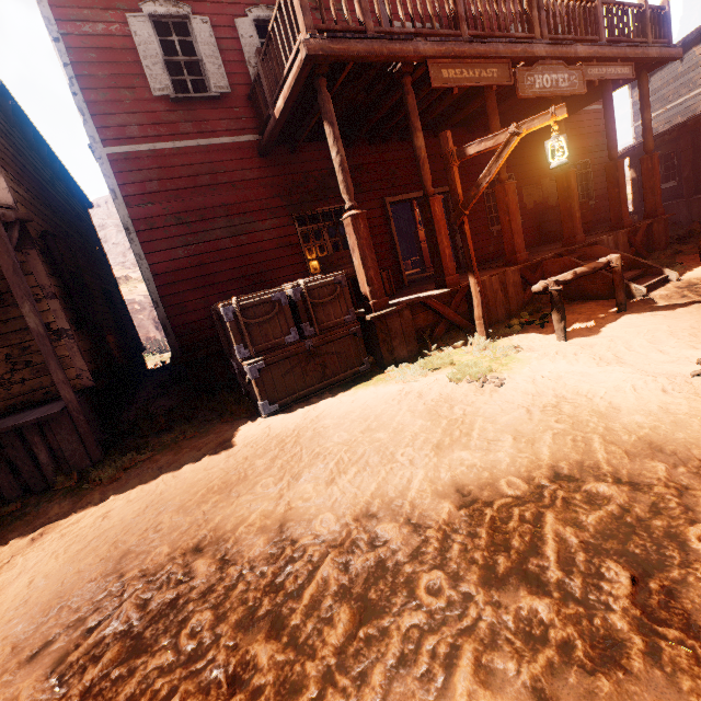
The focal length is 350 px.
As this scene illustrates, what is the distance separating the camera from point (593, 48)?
717cm

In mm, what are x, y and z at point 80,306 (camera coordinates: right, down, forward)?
(-5203, -855, 6754)

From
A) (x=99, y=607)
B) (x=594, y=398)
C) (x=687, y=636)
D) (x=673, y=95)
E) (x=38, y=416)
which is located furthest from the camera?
(x=673, y=95)

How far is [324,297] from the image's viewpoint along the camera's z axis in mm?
5793

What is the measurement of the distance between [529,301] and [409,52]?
17.0 ft

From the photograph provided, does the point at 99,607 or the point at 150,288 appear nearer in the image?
the point at 99,607

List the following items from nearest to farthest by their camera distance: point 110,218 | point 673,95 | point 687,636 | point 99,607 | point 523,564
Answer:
point 687,636, point 523,564, point 99,607, point 673,95, point 110,218

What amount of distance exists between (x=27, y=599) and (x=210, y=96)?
27.0 feet

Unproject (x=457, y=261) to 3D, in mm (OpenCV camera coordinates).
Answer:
(3413, -2853, 11203)

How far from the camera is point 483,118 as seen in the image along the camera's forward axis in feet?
31.0

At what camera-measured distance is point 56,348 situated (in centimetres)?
626

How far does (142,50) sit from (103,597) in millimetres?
8632

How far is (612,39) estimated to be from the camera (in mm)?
7652

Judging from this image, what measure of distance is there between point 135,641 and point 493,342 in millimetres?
5601

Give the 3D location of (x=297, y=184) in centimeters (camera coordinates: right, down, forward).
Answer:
(-121, -379, 801)

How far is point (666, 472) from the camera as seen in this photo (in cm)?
223

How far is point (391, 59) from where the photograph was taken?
5305 mm

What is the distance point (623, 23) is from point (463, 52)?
525 centimetres

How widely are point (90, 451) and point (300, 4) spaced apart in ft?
22.4

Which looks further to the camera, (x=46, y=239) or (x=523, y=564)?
(x=46, y=239)

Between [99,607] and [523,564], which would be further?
[99,607]

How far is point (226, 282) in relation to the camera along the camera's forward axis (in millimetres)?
7520

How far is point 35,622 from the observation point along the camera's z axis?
244 centimetres
